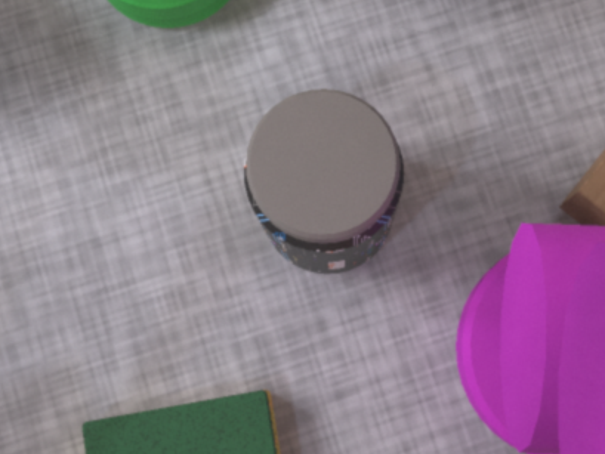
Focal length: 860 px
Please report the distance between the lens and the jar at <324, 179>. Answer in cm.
38.8 cm.
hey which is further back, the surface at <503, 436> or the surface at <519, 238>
The surface at <503, 436>.
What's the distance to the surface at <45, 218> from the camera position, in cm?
51.1 cm.
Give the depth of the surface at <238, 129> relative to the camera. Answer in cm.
51.4 cm.
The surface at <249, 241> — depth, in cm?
50.2 cm.
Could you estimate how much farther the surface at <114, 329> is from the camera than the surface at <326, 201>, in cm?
11.1 cm.
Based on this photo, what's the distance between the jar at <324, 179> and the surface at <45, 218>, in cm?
20.1 cm.
